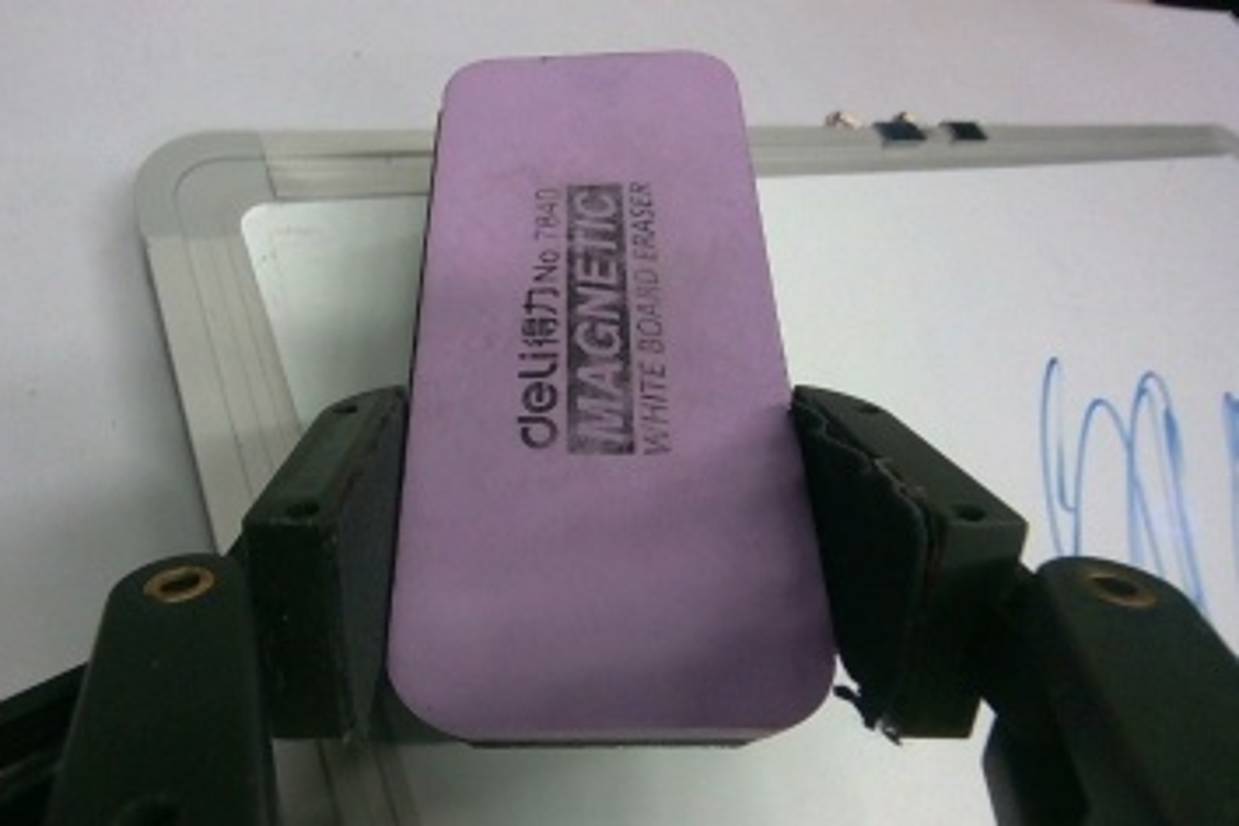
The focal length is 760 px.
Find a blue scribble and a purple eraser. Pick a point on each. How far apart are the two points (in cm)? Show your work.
Blue scribble: pixel (1146, 432), depth ~ 21.0 cm
Purple eraser: pixel (610, 610), depth ~ 7.9 cm
Offset in the image plane ~ 16.5 cm
Depth offset = 21.0 - 7.9 = 13.1 cm
Straight-line distance = sqrt(offset in the image plane**2 + depth offset**2) = sqrt(16.5**2 + 13.1**2) = 21.1 cm
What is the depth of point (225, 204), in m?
0.142
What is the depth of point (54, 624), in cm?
11.0
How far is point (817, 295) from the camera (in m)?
0.189
